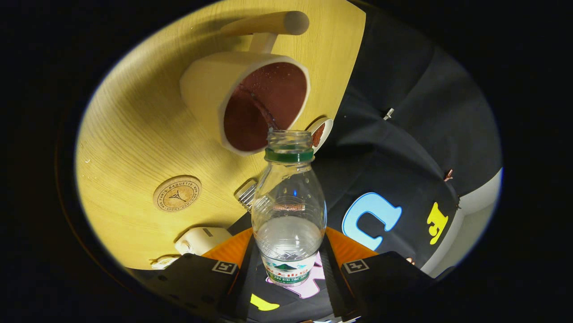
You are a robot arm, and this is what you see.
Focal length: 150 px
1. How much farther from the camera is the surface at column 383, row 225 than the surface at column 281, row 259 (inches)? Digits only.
18.7
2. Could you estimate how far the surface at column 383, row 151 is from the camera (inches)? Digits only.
30.4
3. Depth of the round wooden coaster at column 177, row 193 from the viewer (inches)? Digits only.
7.2
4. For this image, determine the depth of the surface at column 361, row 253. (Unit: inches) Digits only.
3.1
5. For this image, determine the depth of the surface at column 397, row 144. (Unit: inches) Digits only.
30.8
